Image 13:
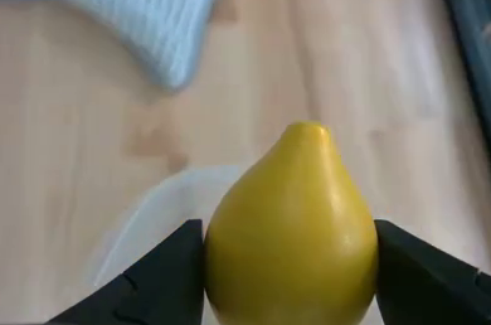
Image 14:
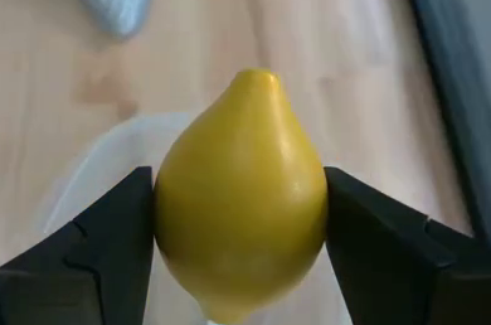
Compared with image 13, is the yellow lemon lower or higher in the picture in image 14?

higher

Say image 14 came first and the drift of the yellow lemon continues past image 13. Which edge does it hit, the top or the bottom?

the bottom

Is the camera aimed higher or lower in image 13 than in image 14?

higher

